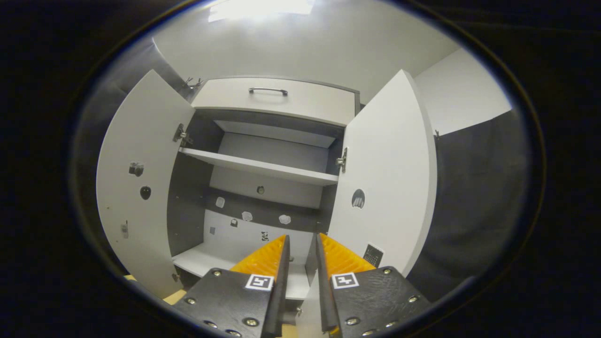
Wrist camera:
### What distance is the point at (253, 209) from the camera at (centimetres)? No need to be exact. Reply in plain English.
In this image, the depth of the point at (253, 209) is roughly 60 cm.

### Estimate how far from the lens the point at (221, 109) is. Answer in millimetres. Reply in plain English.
In this image, the depth of the point at (221, 109) is roughly 361 mm.

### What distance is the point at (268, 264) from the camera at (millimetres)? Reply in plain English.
The point at (268, 264) lies at roughly 87 mm from the camera.

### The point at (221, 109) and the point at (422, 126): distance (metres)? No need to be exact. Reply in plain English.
distance from the point at (221, 109) to the point at (422, 126) is roughly 0.46 m

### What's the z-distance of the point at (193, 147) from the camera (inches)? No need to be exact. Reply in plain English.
From the viewpoint of this photo, the point at (193, 147) is 17 in away.

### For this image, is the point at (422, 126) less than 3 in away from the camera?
Nope

